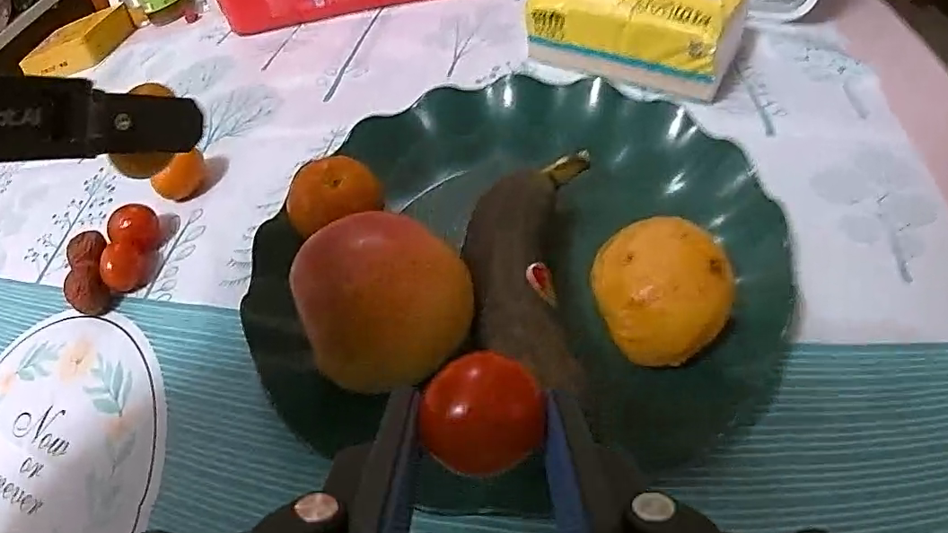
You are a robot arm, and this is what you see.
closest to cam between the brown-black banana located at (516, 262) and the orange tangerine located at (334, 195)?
brown-black banana
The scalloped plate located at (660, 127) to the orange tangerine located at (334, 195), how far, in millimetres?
168
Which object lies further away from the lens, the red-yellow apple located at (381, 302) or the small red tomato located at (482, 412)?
red-yellow apple
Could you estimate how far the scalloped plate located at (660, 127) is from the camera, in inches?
10.7
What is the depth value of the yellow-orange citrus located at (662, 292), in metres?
0.174
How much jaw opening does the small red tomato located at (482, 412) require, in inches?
1.1
